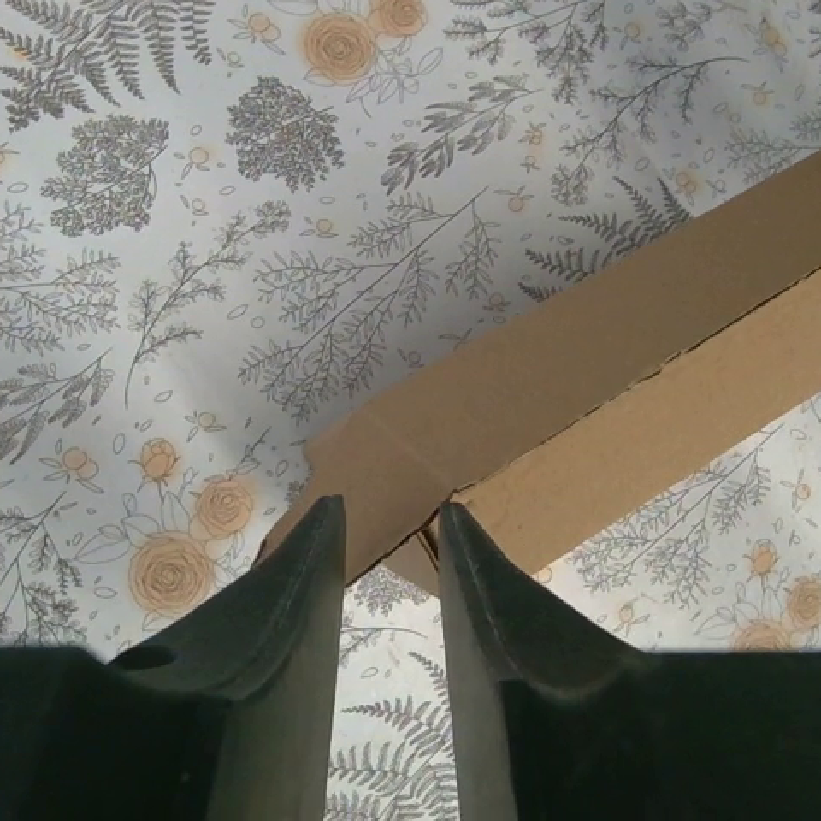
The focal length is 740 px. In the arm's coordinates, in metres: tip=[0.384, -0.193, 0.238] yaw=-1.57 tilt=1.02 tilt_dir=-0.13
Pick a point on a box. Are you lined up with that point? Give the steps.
Box: pixel (655, 358)
Spot straight below the gripper: (374, 512)
Offset right in the picture ≈ 0.071 m
Offset up in the picture ≈ 0.039 m
Picture right, in the arm's axes = (cos(yaw), sin(yaw)) = (cos(-1.57), sin(-1.57)) = (0.001, -1.000)
Picture up, in the arm's axes = (-sin(yaw), cos(yaw)) = (1.000, 0.001)
Move = offset right · picture right + offset up · picture up = 0.071 · (0.001, -1.000) + 0.039 · (1.000, 0.001) = (0.039, -0.071) m
New position = tip + move = (0.384, -0.193) + (0.039, -0.071) = (0.423, -0.264) m
Distance to move = √(0.039² + (-0.071)²) = 0.081 m
Lined up (within 0.02 m)? 0.081 ≥ 0.02, so no
